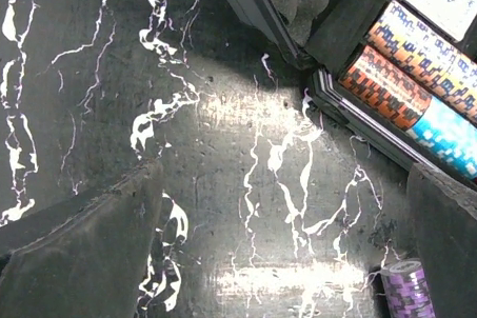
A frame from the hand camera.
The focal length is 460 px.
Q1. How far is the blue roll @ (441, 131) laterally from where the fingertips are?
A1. Seen from the wrist camera, the blue roll @ (441, 131) is offset from the fingertips by 0.120 m to the right.

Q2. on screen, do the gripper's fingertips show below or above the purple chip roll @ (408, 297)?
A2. In the image, the gripper's fingertips are above the purple chip roll @ (408, 297).

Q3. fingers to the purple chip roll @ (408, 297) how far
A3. From the end effector fingertips to the purple chip roll @ (408, 297) it is 0.242 m.

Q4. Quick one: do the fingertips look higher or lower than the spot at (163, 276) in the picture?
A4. The fingertips are higher in the picture.

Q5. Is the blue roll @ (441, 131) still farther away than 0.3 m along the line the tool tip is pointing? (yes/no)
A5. no

